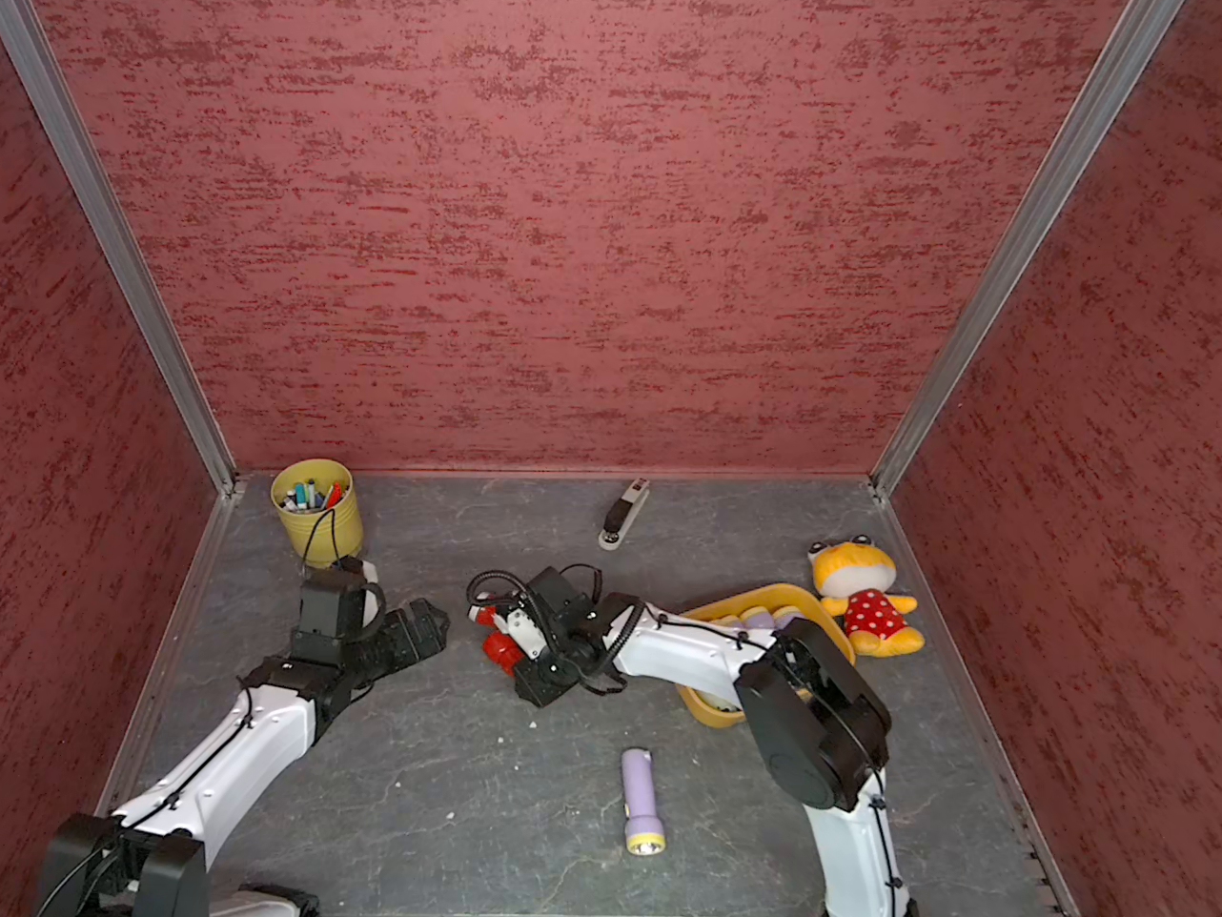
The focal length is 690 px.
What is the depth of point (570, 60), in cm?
76.2
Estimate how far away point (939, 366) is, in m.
1.066
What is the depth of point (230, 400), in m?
1.147
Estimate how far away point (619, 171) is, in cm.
85.4
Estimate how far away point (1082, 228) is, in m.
0.840
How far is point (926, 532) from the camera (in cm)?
116.8
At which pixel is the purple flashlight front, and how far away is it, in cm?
(644, 832), 82.0 cm
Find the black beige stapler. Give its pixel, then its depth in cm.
(621, 515), 111.6 cm
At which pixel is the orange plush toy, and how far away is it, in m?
(854, 578), 1.035 m
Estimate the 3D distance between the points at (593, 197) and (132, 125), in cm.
56.2
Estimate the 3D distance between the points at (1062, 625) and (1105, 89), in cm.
62.0
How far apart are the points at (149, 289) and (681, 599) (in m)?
0.891
